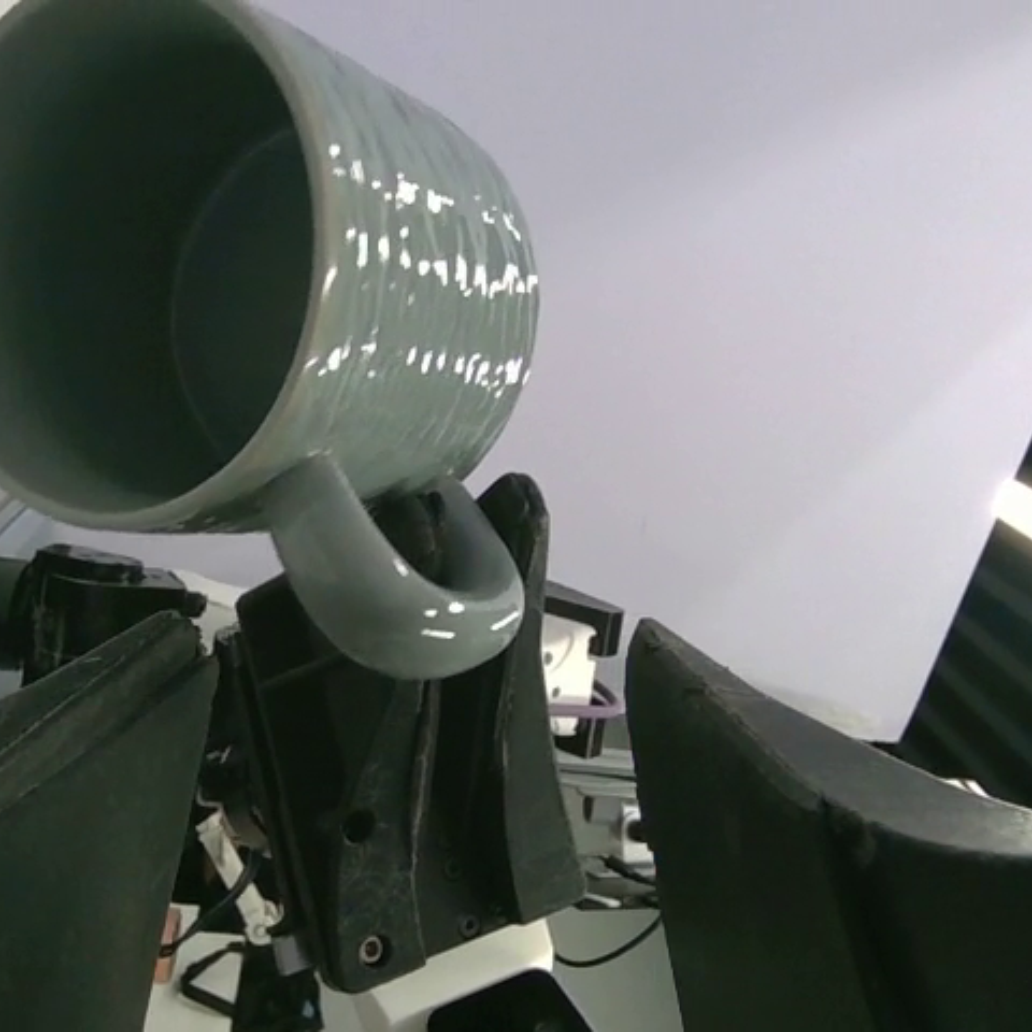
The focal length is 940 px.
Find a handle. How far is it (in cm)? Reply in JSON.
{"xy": [413, 628], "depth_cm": 13.5}
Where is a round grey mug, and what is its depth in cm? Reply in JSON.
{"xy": [224, 280], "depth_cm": 20.8}
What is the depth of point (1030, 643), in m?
2.555
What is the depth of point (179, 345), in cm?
21.3
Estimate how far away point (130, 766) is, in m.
0.113
